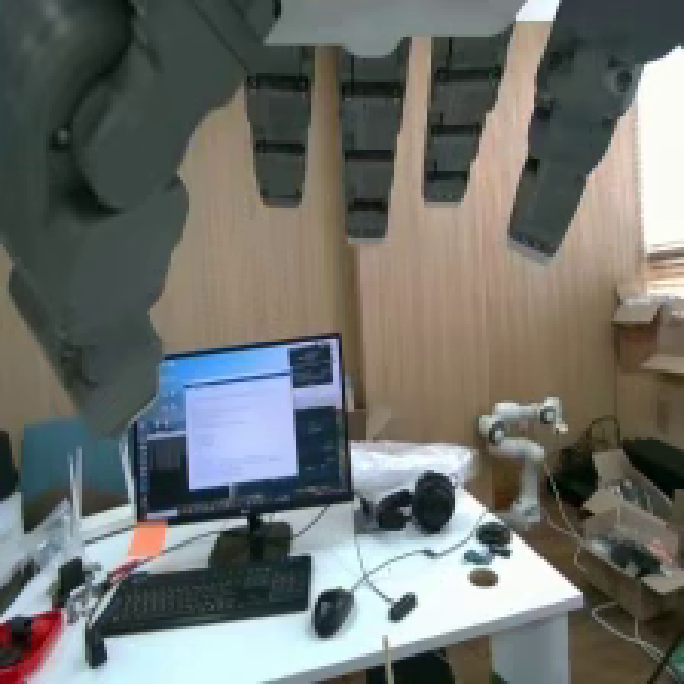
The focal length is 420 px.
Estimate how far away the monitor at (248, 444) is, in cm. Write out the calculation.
Real size ≈ 54.2 cm
Edge pixels: (132, 453), (345, 437)
Size in pixels = sqrt((345 - 132)^2 + (453 - 437)^2) = 214 px
Distance from the camera = focal length * real size / size in pixels = 420 * 54.2 / 214 = 106.4 cm
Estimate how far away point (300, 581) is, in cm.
90.6
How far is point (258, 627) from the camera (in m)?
0.809
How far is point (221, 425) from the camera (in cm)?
106.7
